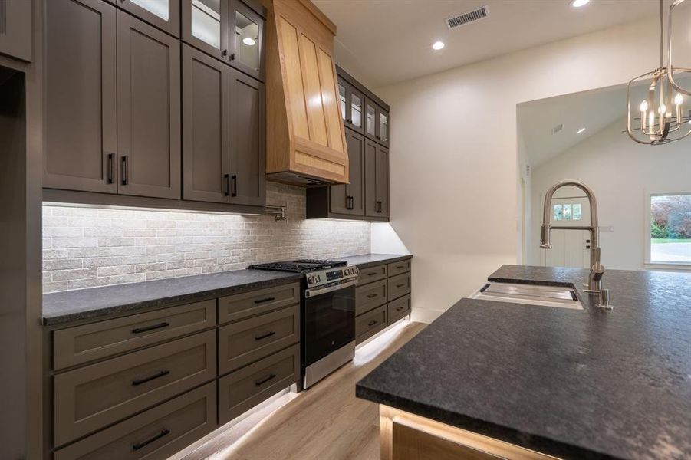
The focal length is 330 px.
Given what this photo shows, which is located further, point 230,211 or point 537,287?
point 230,211

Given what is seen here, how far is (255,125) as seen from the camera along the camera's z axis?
8.33ft

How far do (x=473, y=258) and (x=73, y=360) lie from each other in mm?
3865

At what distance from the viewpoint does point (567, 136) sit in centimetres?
636

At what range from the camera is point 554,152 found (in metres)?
7.15

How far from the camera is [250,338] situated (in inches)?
82.5

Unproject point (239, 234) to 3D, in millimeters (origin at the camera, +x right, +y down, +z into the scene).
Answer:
(-903, 43, 2799)

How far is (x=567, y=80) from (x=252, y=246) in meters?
3.72

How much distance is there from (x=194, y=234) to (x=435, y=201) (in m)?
3.04

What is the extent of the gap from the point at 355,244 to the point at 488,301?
3109 mm

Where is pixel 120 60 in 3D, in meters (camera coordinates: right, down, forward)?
(-1.19, -0.90, 1.73)

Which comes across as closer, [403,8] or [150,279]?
[150,279]

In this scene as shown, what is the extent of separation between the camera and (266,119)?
263 centimetres

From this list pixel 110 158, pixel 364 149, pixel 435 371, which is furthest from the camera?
pixel 364 149

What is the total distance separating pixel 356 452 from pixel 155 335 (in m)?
1.30

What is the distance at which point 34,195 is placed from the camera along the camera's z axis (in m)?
1.25

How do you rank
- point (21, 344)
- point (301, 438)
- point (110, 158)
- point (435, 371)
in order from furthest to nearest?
point (301, 438), point (110, 158), point (21, 344), point (435, 371)

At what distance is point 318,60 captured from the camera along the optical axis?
3049mm

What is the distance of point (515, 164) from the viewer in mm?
3842

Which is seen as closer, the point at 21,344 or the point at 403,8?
the point at 21,344

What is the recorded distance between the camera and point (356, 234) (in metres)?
4.48

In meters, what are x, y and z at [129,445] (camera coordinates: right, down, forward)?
(-1.00, 1.00, 1.52)

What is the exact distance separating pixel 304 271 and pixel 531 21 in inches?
128
